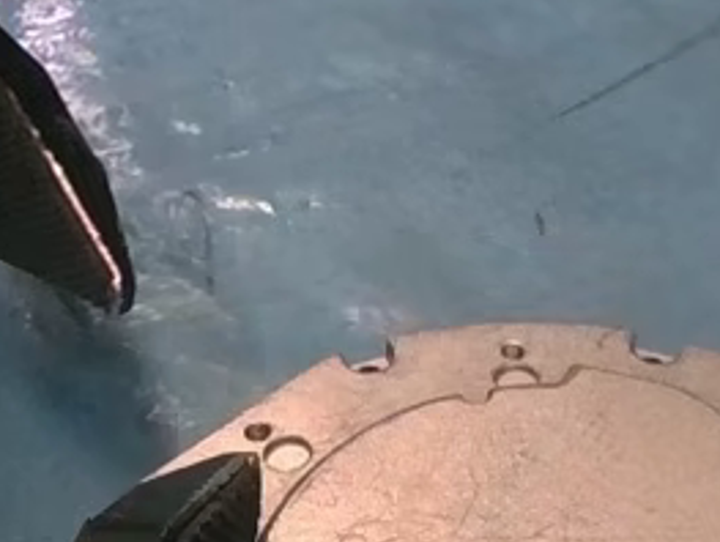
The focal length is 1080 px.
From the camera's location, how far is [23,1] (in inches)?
11.60

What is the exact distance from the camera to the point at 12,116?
15.4 cm

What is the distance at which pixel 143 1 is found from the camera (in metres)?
0.291

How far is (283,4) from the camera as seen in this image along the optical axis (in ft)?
0.926

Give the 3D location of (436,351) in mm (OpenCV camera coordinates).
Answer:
(9, 10, 128)

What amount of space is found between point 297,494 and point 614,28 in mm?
187

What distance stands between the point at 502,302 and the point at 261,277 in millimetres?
45

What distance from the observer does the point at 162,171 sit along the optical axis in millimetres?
233

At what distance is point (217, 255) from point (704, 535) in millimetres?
131

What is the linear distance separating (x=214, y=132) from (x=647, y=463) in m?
0.157

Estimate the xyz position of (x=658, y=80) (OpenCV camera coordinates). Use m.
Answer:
(0.067, -0.042, 0.243)

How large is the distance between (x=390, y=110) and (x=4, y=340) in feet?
0.312

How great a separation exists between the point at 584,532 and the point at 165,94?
0.592ft

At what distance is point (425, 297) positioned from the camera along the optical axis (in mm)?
197

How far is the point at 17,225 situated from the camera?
15.9 cm

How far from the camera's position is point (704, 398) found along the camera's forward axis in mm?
118

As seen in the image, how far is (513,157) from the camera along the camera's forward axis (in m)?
0.226

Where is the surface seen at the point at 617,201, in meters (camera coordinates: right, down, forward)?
(0.051, -0.013, 0.213)
